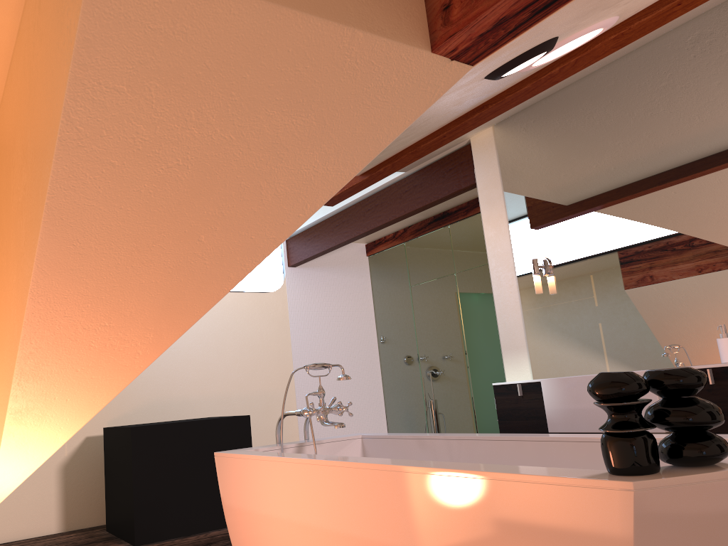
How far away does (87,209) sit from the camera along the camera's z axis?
132cm

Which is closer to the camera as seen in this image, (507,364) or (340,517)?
(340,517)

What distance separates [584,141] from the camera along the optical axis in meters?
3.57

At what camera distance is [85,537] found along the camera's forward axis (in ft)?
15.2

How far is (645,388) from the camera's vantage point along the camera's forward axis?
126 centimetres

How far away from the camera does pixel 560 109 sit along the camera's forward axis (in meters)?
3.72

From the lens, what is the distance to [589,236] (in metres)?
3.52

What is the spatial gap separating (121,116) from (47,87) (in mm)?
217

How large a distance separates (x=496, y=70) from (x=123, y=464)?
3.75 meters

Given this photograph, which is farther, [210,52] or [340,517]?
[340,517]

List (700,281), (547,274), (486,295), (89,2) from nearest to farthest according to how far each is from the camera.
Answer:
(89,2), (700,281), (547,274), (486,295)

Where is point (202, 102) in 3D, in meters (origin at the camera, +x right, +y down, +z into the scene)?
(-0.32, -0.38, 1.23)

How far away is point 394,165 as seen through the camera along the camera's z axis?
3.36 metres

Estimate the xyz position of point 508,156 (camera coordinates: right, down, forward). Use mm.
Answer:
(926, -905, 4031)

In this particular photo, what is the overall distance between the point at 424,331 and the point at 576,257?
2829 mm

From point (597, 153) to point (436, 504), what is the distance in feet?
8.35

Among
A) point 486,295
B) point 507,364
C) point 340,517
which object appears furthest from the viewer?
point 486,295

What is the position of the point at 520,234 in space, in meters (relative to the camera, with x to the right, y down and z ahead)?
(0.98, -0.40, 3.92)

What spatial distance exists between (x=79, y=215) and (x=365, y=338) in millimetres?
5590

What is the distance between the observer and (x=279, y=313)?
20.7 ft

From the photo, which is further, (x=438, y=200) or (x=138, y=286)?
(x=438, y=200)

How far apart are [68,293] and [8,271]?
45 centimetres

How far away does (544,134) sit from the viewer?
150 inches
